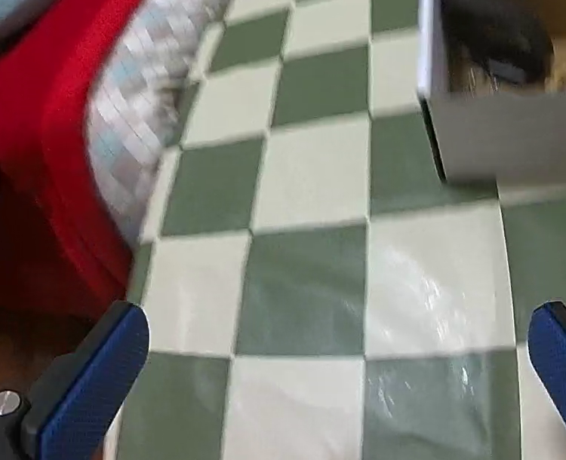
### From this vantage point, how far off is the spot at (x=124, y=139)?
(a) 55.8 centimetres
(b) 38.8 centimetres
(b)

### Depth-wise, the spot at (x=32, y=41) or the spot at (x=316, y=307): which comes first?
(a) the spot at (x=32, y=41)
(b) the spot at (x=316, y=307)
(b)

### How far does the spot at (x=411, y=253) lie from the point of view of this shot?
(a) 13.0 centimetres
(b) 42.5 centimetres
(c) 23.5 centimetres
(c)

